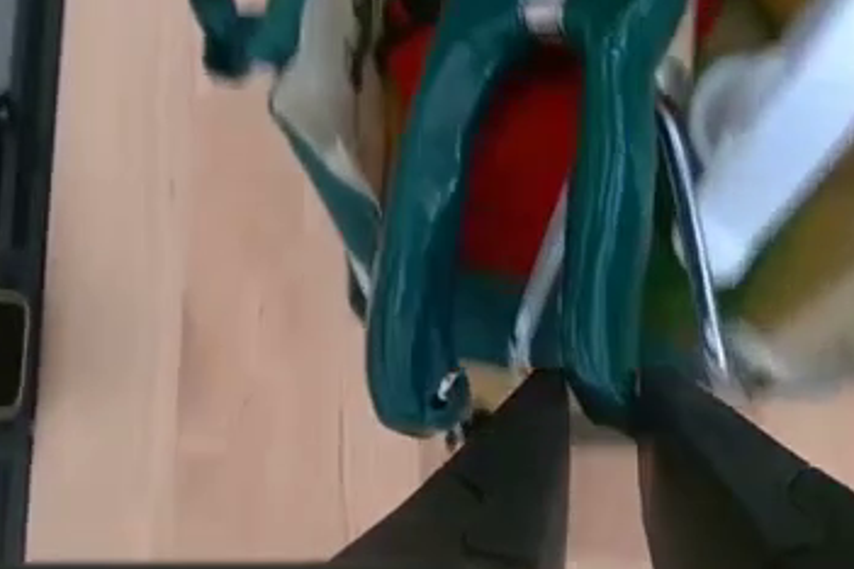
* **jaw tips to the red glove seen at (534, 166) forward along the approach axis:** 0.030 m
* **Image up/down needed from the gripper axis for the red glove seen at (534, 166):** up
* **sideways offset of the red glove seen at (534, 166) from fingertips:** left by 0.010 m
